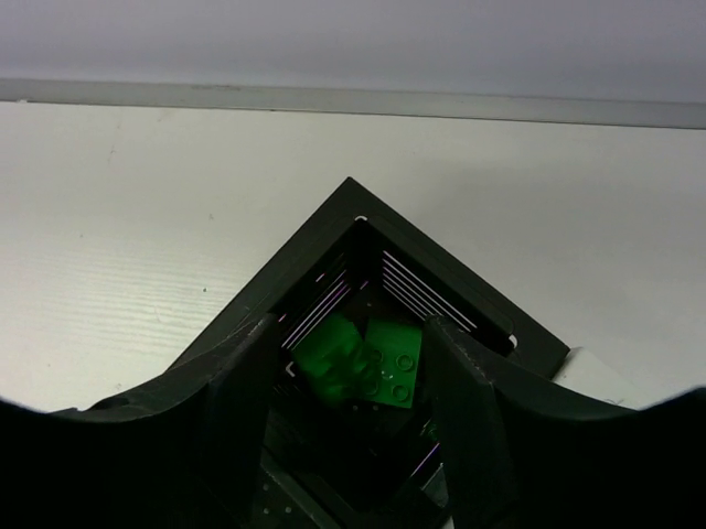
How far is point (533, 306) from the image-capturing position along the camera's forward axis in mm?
286

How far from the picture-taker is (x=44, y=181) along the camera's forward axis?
33.5 centimetres

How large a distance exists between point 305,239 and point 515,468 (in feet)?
0.399

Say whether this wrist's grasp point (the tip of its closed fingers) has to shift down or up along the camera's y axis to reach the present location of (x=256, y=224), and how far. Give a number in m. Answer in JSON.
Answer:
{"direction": "up", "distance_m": 0.049}

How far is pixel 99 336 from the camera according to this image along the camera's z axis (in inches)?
11.75

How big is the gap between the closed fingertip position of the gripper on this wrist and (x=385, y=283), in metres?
0.091

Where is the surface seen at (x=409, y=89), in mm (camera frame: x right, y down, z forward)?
(49, -140, 350)

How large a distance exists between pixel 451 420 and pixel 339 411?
162 mm

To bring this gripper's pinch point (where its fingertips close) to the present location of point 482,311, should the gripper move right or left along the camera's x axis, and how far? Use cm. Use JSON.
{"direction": "right", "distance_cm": 4.9}

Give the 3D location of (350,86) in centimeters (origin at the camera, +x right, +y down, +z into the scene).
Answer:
(0.1, -14.4, 35.4)

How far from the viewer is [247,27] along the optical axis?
0.307 metres

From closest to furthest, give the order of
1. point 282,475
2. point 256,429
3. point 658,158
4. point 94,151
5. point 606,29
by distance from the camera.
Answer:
point 256,429 → point 282,475 → point 606,29 → point 658,158 → point 94,151

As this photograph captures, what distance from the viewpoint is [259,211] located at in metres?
0.317

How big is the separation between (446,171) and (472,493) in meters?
0.260

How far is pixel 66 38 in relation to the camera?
1.097ft

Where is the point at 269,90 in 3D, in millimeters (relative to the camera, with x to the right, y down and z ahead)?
(-66, -142, 357)

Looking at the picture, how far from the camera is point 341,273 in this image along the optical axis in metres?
0.202

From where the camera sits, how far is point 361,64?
0.333 m

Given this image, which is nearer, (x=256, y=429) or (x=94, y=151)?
(x=256, y=429)

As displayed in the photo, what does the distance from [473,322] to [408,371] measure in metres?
0.076

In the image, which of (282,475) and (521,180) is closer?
(282,475)

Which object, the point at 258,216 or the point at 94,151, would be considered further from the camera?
the point at 94,151

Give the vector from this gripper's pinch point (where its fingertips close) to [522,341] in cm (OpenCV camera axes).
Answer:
(6.2, 0.7, 0.6)

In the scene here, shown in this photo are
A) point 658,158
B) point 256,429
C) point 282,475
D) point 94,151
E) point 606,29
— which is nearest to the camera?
point 256,429

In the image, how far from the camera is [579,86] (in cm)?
33.0

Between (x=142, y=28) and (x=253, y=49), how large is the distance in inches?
3.18

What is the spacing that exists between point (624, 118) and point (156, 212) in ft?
1.191
